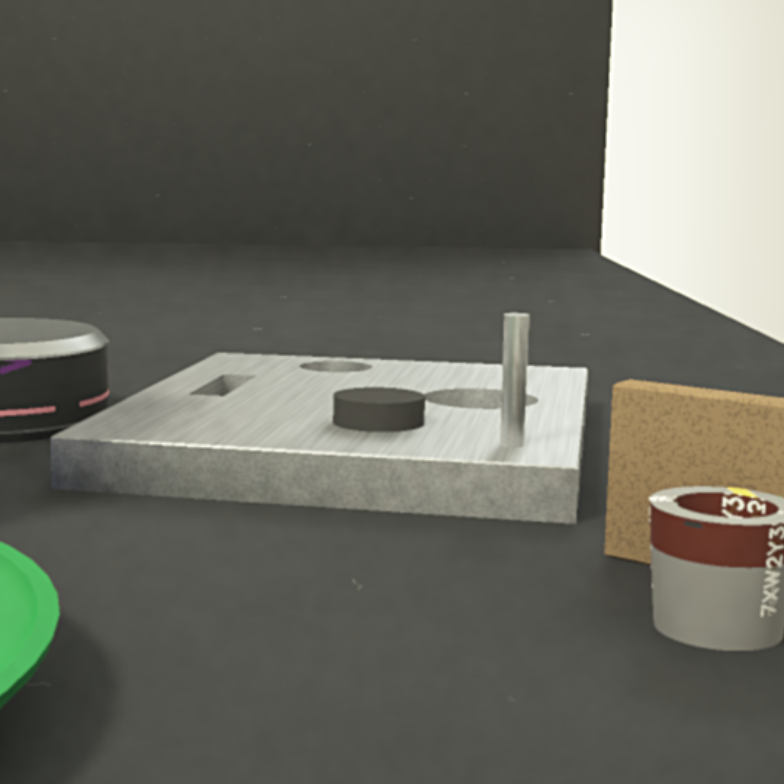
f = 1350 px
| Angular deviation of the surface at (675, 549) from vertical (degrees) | 5 |
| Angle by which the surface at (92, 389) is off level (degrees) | 90 |
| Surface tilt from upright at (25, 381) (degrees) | 0 |
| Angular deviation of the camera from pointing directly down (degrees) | 80 |
